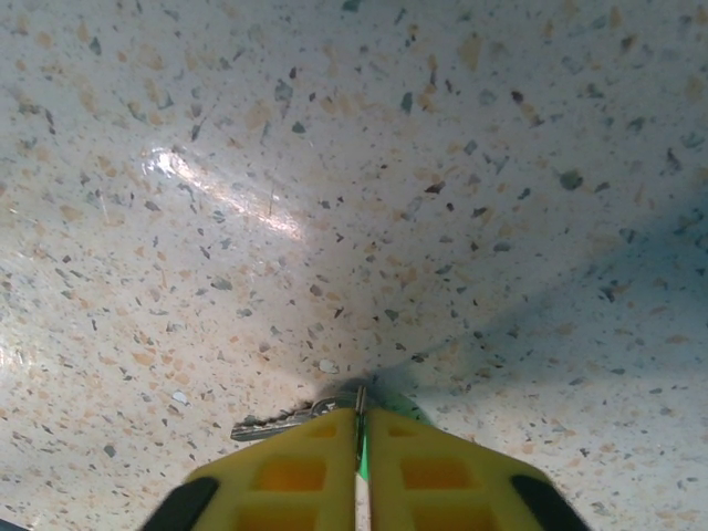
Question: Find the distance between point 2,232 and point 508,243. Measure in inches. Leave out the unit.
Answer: 4.2

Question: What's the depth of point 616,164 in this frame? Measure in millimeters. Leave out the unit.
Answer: 71

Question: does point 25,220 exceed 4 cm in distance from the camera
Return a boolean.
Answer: true

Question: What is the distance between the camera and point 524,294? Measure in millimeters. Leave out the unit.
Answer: 84

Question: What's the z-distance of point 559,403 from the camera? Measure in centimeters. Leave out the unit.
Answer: 9.6

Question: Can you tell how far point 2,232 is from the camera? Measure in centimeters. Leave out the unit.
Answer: 9.3

